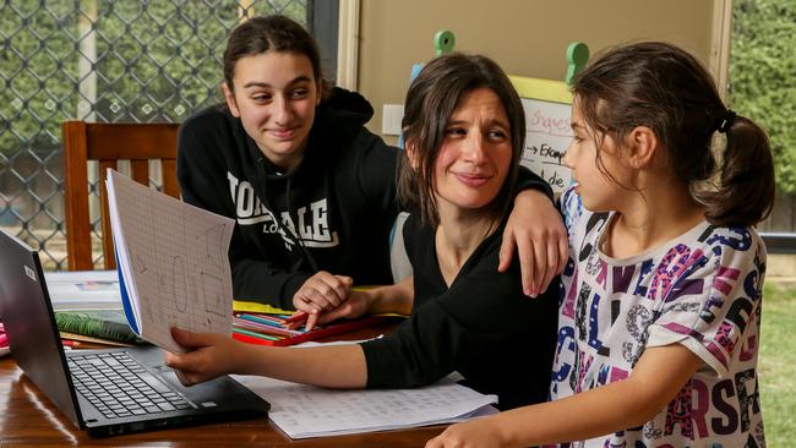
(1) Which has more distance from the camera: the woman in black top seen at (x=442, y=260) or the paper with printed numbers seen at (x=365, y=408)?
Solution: The woman in black top is farther.
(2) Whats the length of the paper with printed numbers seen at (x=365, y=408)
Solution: around 1.1 ft
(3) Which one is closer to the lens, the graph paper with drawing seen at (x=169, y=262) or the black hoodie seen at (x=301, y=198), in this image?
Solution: That's the graph paper with drawing.
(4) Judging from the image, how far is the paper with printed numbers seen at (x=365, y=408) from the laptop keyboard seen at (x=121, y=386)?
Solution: They're about 1.1 ft apart.
